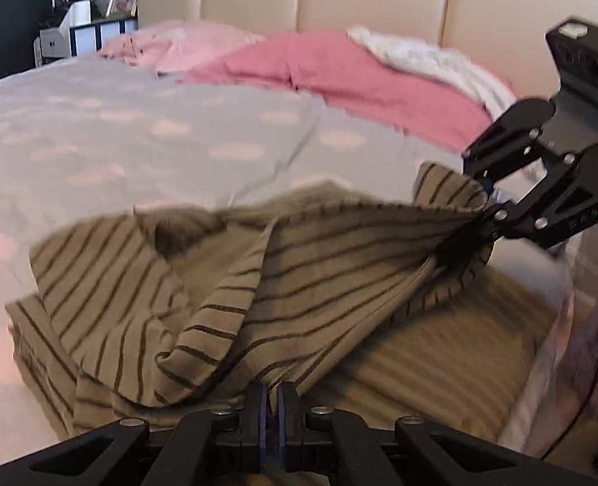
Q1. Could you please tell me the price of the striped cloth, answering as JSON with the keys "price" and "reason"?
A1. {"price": null, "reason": "The price of the cloth can't be told from the photo."}

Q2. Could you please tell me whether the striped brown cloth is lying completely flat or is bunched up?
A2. The striped brown cloth is bunched up, with part of it lifted by a gripper.

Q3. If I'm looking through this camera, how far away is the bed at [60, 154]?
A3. Approximately 20.2 inches.

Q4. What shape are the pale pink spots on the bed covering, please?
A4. The pale pink spots are roughly oval.

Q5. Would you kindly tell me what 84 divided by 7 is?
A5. It is 12.

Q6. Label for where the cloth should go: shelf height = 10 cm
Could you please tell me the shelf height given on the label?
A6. 10 cm

